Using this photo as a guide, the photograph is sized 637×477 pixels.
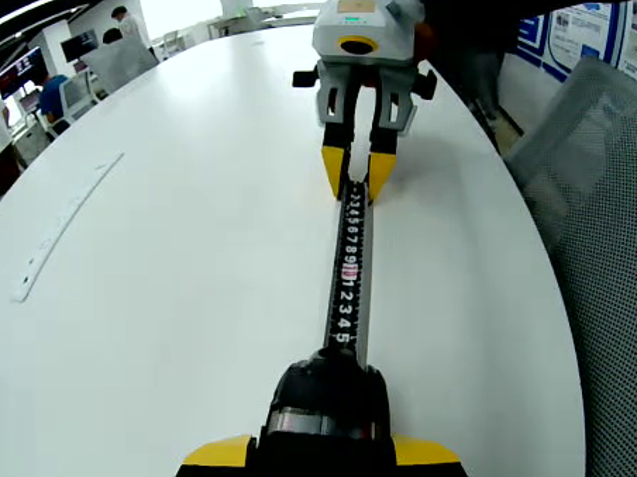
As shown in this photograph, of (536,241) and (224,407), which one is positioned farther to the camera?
(536,241)

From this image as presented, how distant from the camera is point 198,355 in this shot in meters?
0.190

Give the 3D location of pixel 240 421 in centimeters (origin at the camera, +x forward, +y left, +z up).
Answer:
(15.6, 5.1, -11.2)

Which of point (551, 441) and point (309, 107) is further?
point (309, 107)

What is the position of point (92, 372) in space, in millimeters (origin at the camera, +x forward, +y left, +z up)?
(185, 200, -103)

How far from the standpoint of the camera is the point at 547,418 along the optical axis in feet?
0.416

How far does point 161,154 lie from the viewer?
412mm

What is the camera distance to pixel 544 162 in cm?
26.0

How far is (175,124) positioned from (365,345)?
1.690ft

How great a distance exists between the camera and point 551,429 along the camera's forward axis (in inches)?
4.75

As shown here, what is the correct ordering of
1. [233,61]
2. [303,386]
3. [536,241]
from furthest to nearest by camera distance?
[233,61], [536,241], [303,386]

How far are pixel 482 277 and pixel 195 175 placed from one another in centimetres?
33.0

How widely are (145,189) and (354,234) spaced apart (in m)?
0.287

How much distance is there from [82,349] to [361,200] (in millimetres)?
298

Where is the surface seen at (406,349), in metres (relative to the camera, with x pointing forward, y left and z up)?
(0.177, -0.057, -0.071)

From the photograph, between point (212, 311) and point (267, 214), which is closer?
point (212, 311)

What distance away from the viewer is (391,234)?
0.243 metres

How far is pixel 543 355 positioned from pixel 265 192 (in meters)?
0.286

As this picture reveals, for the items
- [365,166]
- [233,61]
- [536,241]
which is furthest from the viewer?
[233,61]

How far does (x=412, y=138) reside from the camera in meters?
0.346

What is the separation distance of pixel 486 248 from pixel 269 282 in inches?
7.13

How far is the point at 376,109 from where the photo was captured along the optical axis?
241mm

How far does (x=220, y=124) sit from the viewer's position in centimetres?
44.0
